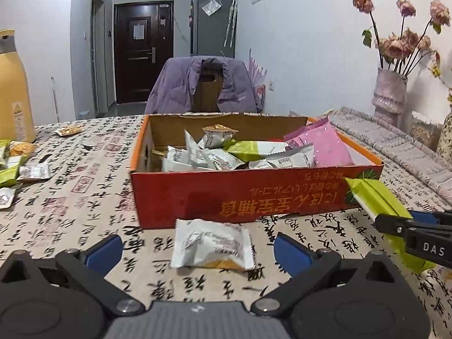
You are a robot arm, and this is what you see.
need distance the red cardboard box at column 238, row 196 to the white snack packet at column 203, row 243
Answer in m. Estimated: 0.07 metres.
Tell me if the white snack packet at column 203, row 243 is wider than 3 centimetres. Yes.
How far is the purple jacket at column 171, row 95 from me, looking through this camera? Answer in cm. Depth: 118 centimetres.
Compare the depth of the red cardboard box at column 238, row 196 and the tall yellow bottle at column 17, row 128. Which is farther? The more distant is the tall yellow bottle.
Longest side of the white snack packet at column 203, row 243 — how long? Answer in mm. Around 72 millimetres, longest side.
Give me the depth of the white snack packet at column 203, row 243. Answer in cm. Roughly 20 centimetres from the viewpoint.
